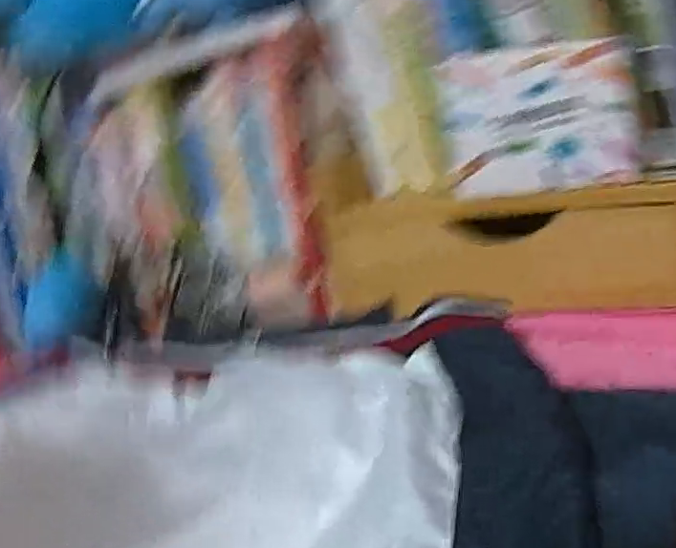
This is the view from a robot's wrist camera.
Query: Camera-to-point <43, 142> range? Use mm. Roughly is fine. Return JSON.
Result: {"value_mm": 593}
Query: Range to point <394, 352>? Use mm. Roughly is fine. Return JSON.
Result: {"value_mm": 352}
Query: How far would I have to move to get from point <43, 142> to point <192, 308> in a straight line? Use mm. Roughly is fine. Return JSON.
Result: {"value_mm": 206}
